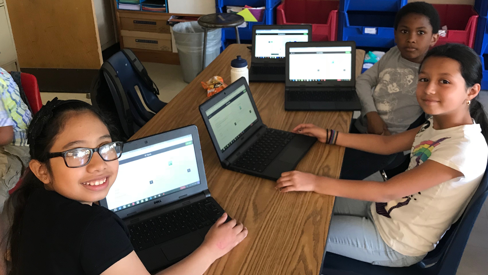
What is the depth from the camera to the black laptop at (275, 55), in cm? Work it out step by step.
Opposite edges: (251, 40), (311, 40)
Real size parallel to the image plane ≈ 31.1 cm
Apparent size = 311 - 251 = 60 px
Focal length ≈ 440 px
Depth = focal length × real size / apparent size = 440 × 31.1 / 60 = 228.1 cm
